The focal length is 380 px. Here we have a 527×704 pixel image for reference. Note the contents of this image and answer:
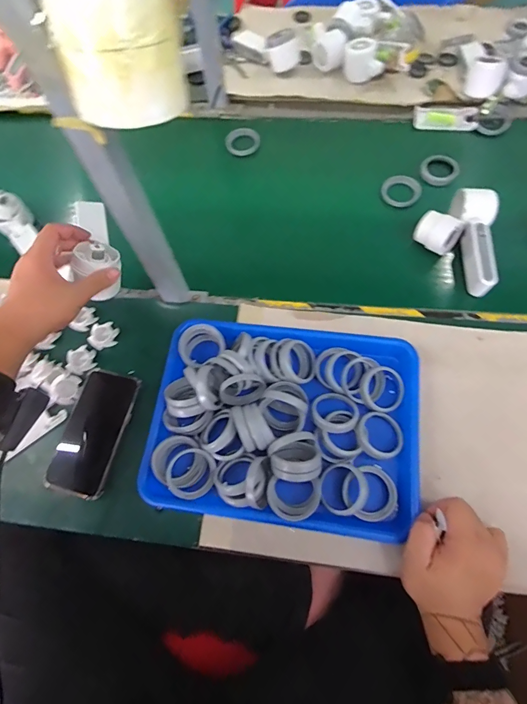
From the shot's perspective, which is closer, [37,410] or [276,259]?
[37,410]

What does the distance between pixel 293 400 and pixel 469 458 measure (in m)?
0.255

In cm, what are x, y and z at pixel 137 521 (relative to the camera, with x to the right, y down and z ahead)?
(-16.4, 22.1, 49.9)

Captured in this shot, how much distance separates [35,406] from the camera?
0.438 m

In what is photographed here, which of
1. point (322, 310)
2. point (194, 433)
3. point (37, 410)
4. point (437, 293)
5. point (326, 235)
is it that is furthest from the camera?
point (326, 235)

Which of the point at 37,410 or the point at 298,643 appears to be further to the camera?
the point at 298,643

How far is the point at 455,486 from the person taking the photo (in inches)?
19.16

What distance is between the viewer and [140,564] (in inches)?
22.73

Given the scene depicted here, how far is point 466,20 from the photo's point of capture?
91.0 cm

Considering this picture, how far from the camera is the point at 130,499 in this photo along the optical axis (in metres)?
0.517

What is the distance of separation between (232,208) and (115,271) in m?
0.349

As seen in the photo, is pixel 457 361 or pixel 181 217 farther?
pixel 181 217

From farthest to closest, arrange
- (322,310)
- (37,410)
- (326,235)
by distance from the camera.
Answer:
(326,235) > (322,310) > (37,410)

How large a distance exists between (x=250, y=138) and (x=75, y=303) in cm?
49.3

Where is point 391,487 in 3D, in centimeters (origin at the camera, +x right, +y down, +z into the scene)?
(15.2, 16.0, 45.4)

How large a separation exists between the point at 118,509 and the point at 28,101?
0.882 m

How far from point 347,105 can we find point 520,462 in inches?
27.82

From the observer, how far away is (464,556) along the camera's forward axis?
0.396 m

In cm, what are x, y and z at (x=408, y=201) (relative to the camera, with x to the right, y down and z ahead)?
(25.3, -26.3, 67.1)

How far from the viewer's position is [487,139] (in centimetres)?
71.7

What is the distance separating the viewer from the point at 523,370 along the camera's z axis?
546 millimetres

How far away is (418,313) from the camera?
57.0cm

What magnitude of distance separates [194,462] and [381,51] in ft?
2.786
